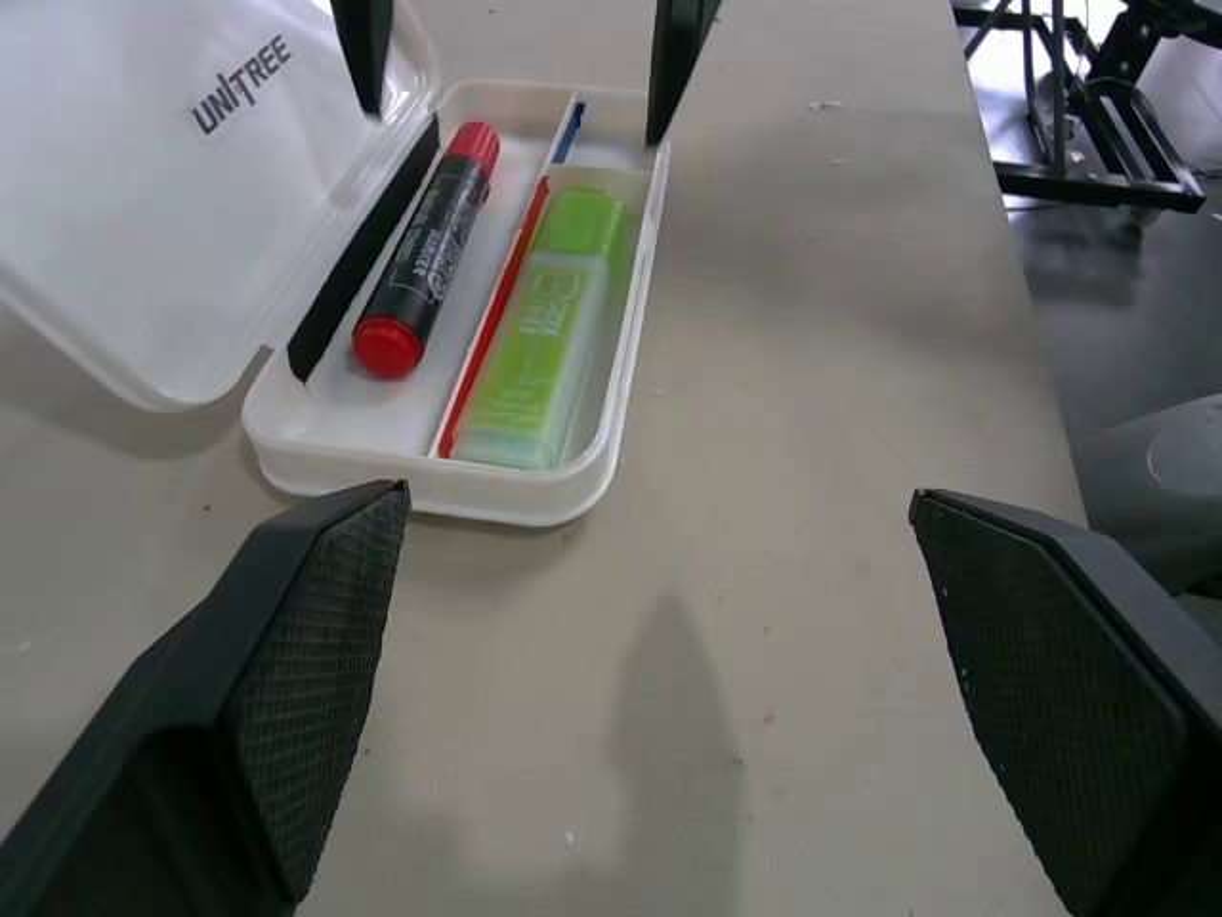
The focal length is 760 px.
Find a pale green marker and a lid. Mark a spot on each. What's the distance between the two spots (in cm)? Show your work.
Pale green marker: at (516, 419), depth ≈ 18.2 cm
Lid: at (193, 157), depth ≈ 18.5 cm
Gap in the image plane ≈ 10.4 cm
Depth gap = 18.5 - 18.2 = 0.3 cm
Total distance = √(gap in the image plane² + depth gap²) = √(10.4² + 0.3²) = 10.4 cm
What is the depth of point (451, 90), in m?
0.281
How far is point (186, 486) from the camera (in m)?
0.182
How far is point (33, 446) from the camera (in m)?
0.188
